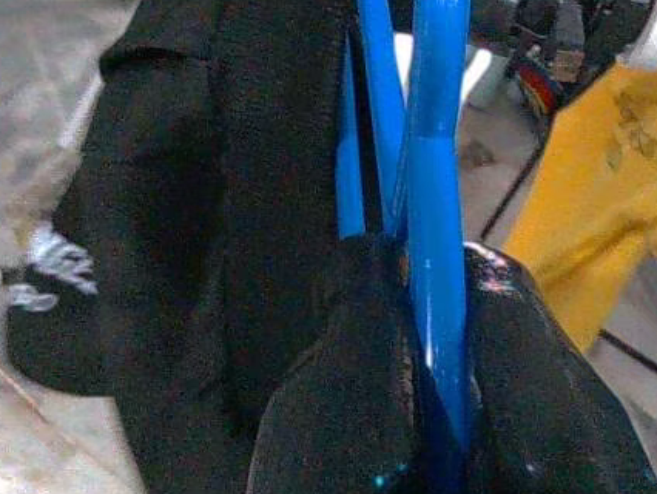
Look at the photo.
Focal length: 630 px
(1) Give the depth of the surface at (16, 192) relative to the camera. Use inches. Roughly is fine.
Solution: 42 inches.
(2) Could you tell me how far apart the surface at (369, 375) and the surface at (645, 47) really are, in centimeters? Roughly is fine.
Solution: 19 centimeters.
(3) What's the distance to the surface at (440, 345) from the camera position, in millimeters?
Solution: 69 millimeters.
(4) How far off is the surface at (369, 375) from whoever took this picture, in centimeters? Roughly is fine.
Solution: 6 centimeters.
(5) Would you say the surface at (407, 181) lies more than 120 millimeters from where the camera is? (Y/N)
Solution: N.
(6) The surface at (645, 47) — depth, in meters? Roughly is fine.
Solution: 0.20 meters.
